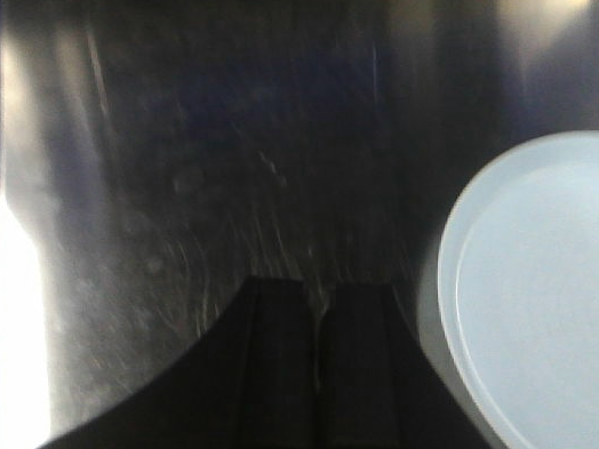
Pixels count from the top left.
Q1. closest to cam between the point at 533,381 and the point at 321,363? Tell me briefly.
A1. That would be the point at 321,363.

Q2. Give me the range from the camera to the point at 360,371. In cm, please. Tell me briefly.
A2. 8.8 cm, roughly.

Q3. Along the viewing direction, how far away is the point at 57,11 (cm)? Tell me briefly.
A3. Estimated at 34.6 cm.

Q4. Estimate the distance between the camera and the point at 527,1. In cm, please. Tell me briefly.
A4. It's roughly 36.6 cm from the lens.

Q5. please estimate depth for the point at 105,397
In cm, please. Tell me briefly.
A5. Depth: 25.5 cm.

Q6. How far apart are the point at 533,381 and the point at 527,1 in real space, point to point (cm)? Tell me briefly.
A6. The distance is about 24.5 cm.

